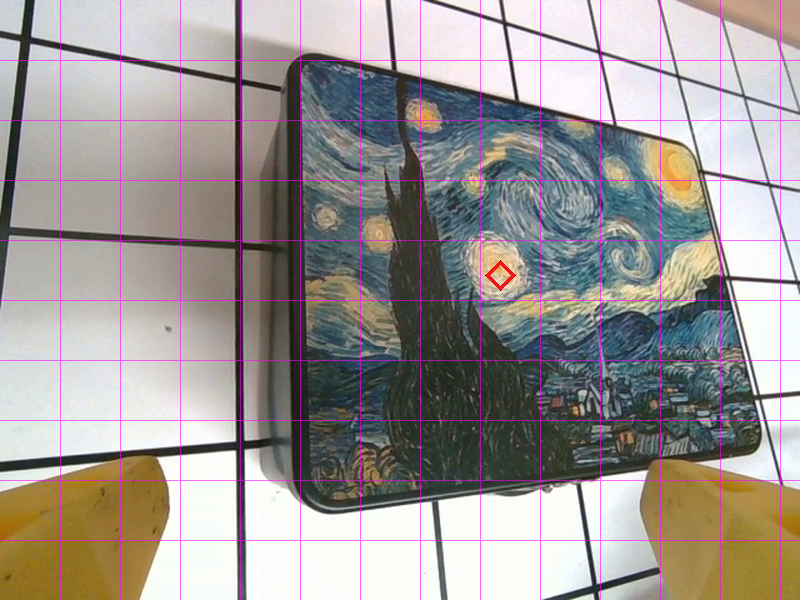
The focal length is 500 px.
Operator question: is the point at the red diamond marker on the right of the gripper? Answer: yes
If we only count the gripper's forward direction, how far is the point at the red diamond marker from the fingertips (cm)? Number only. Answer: 12.5
